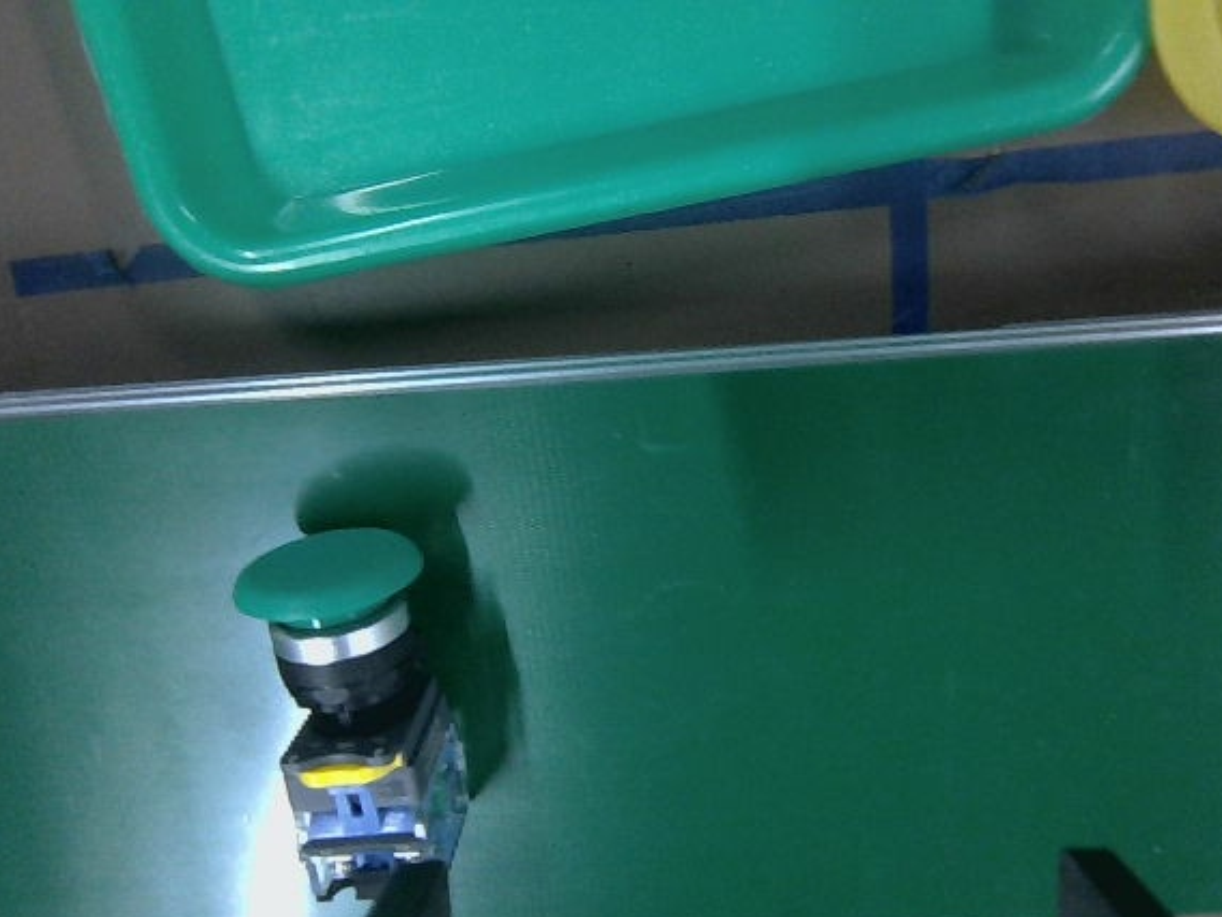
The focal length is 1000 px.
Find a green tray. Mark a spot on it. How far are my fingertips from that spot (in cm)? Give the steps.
Where the fingertips would meet: pixel (747, 877), depth ≈ 16.0 cm
Green tray: pixel (308, 138), depth ≈ 26.3 cm
Ahead = object depth - fingertip depth = 26.3 - 16.0 = 10.3 cm
Right of the fingertips ≈ -10.8 cm
Down from the fingertips ≈ -15.7 cm
Distance = √(ahead² + right² + down²) = √(10.3² + (-10.8)² + (-15.7)²) = 21.7 cm
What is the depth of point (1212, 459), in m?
0.217
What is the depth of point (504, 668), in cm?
23.6
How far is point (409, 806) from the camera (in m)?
0.213
